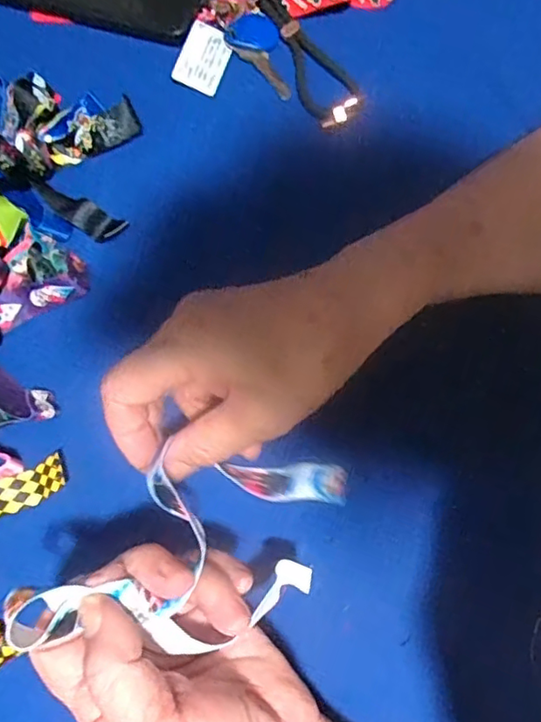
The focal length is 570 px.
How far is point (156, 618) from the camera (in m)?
0.26
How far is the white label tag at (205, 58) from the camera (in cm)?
39.1
